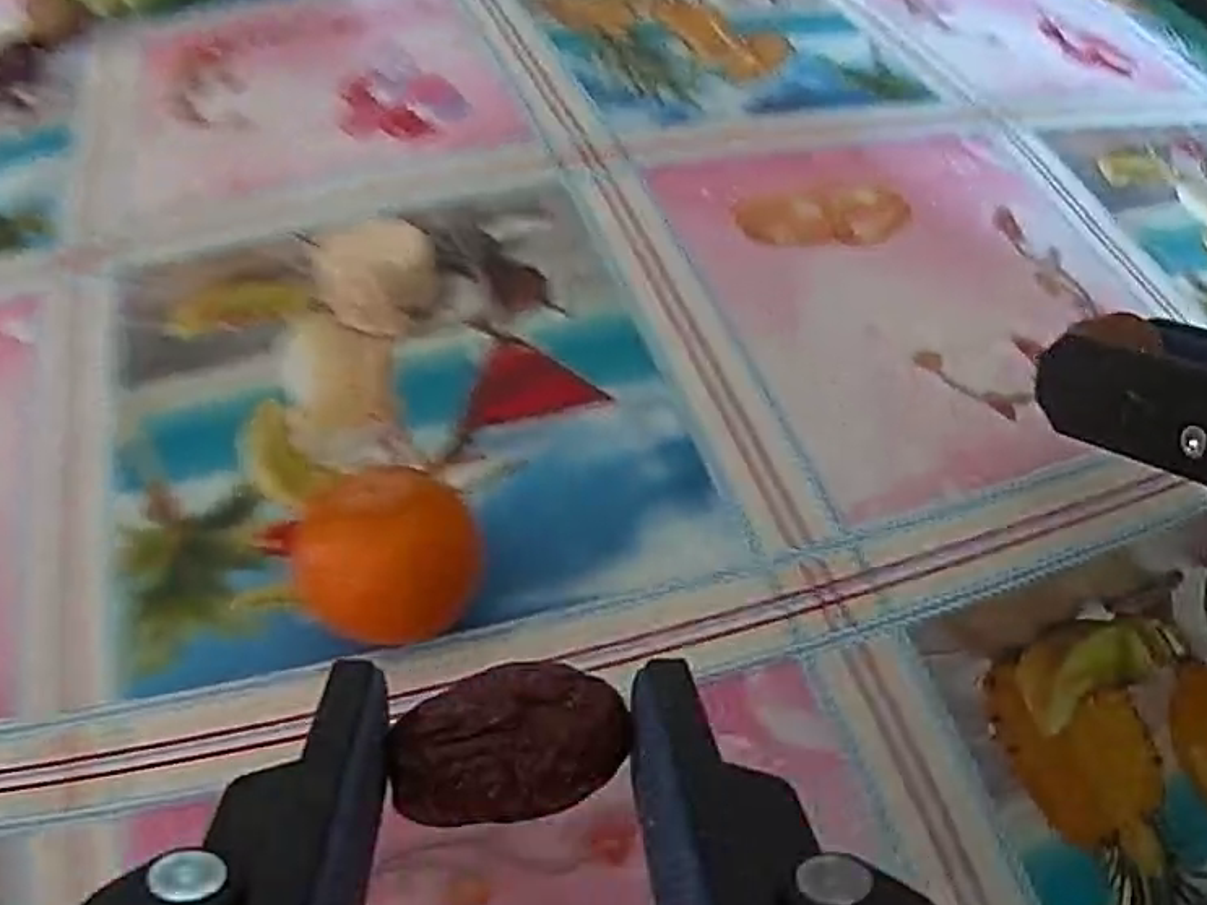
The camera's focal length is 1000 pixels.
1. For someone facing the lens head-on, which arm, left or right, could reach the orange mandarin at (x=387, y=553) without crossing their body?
right
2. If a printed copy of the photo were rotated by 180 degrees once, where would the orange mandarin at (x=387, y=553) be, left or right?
right
